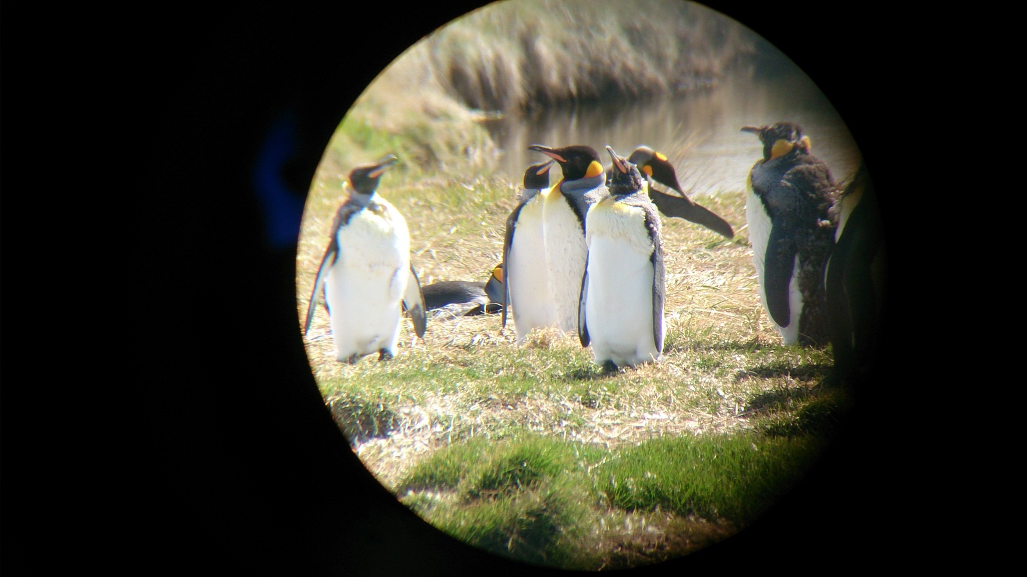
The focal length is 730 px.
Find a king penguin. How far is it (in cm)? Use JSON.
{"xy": [855, 282], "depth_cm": 282.1}
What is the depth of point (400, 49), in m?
3.00
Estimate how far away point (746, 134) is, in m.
2.98
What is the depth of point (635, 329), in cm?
322.9
